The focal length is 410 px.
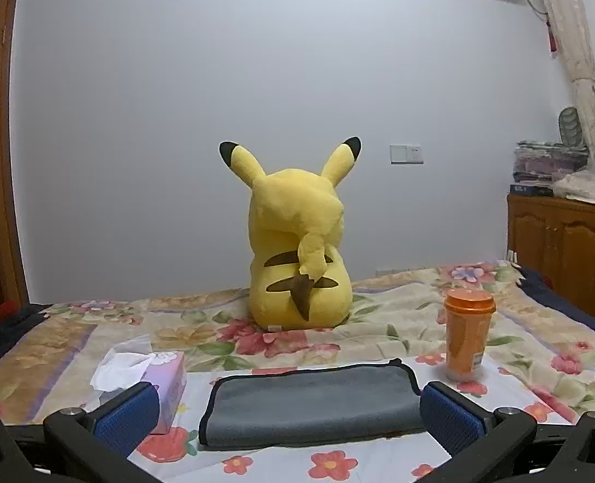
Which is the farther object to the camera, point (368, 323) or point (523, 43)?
point (523, 43)

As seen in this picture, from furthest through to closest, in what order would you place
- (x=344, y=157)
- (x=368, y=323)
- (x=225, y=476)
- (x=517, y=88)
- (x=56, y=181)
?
(x=517, y=88) > (x=56, y=181) > (x=344, y=157) > (x=368, y=323) > (x=225, y=476)

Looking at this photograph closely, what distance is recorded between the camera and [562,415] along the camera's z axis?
17.52 inches

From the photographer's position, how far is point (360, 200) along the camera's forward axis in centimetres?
193.5

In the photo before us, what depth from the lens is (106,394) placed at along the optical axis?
0.453 metres

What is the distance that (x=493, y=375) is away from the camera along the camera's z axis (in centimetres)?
58.4

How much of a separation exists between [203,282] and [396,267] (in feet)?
3.147

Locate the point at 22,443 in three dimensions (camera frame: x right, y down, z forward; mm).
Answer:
(-69, 48, 74)

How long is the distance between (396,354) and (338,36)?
5.373 ft

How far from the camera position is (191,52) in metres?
1.748

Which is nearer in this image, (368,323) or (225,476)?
(225,476)

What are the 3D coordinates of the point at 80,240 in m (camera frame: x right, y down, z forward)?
(-1.067, -0.032, 1.806)

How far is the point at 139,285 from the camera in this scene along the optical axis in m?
1.871

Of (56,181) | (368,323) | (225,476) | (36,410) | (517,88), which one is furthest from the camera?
(517,88)

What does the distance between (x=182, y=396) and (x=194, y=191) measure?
4.558 feet

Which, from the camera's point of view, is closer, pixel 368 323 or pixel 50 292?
pixel 368 323

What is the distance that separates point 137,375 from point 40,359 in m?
0.345

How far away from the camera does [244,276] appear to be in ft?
6.302

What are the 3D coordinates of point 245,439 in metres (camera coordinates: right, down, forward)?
(-0.062, 0.234, 0.439)

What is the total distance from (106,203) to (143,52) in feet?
2.498

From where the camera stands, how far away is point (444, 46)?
1864mm

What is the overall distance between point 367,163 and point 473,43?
94.5 centimetres

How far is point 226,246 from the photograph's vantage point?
189.3cm
